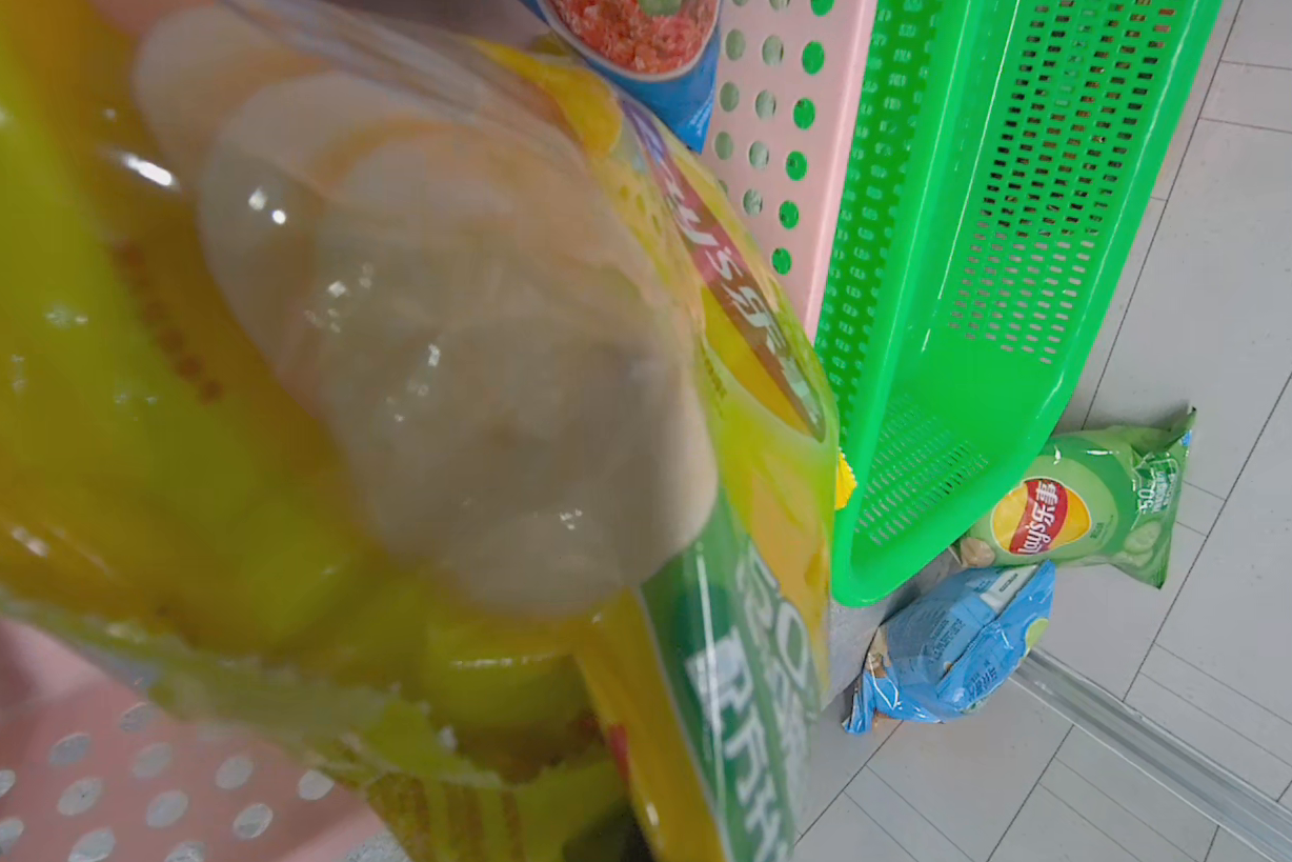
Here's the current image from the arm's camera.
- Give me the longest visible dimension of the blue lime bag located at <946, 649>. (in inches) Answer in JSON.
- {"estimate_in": 9.4}
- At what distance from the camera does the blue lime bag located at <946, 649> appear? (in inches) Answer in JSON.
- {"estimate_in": 24.1}
